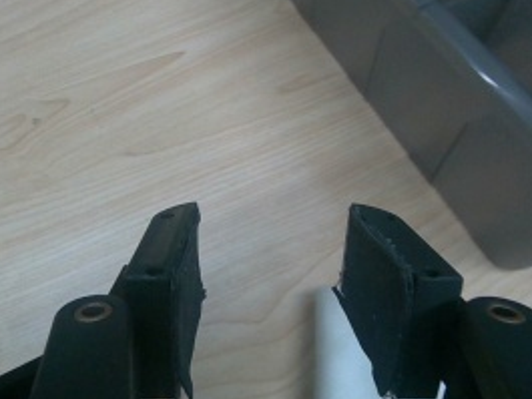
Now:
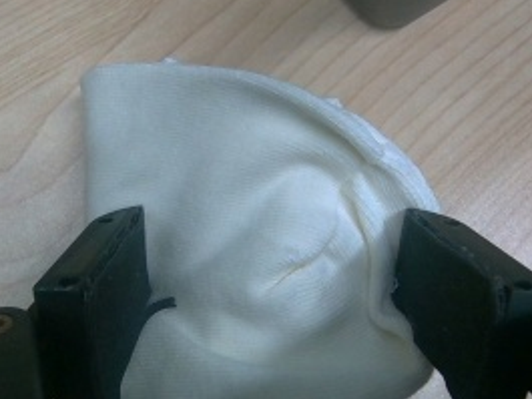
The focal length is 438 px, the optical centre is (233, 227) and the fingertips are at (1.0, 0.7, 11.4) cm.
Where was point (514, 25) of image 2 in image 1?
out of view
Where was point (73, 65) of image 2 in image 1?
[304, 262]
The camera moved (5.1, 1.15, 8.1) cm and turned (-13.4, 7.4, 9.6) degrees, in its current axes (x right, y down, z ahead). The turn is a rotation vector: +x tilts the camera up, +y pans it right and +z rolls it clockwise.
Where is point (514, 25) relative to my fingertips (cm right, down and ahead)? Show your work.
Same point in image 1: out of view, so can't triangulate
Depth by eye ≈ 13.3 cm
Right of the camera ≈ 8.7 cm
Down from the camera ≈ -6.2 cm
Offset = (right, down, depth) - fingertips = (8.7, -6.2, 13.3) - (1.0, 0.7, 11.4) = (7.7, -6.9, 1.9) cm
Is that point where the fingertips would close? no
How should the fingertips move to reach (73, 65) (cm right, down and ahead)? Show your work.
Same point in image 1: (304, 262)
Lens distortion: small
Corrected for the turn = (304, 262) rotated by (13.4, -7.4, -9.6) degrees = (244, 152)
Disparity in x = 244 - 73 = 171 px
Pixels from centre = 244 - 233 = 11 px
Depth = (focal length · move right - pixels from centre · move ahead) / disparity = (438 · 5.1 - 11 · 8.1) / 171 = (2233.8 - 89.1) / 171 = 2144.7 / 171 = 12.5 cm
Right of the camera = (x - centre x) · depth / focal length = (73 - 233) · 12.5 / 438 = -4.6 cm
Down from the camera = (y - centre y) · depth / focal length = (65 - 227) · 12.5 / 438 = -4.6 cm
Offset = (right, down, depth) - fingertips = (-4.6, -4.6, 12.5) - (1.0, 0.7, 11.4) = (-5.6, -5.3, 1.1) cm
Is that point where the fingertips would close? no
